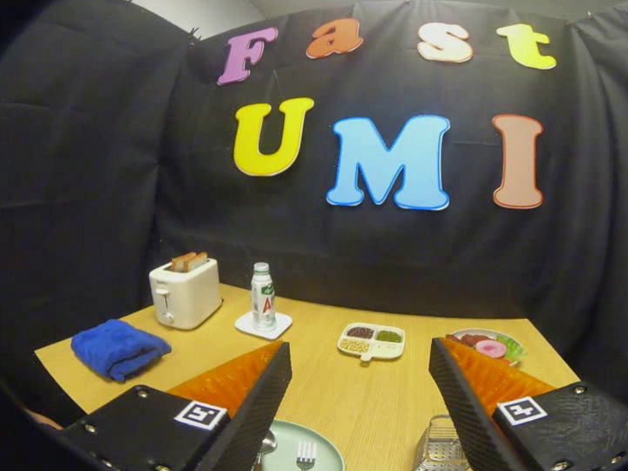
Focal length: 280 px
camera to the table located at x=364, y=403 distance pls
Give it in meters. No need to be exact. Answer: 0.41 metres
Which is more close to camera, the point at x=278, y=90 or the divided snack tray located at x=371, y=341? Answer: the divided snack tray located at x=371, y=341
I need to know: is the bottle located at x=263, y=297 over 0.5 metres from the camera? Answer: yes
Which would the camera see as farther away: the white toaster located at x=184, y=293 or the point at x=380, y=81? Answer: the point at x=380, y=81
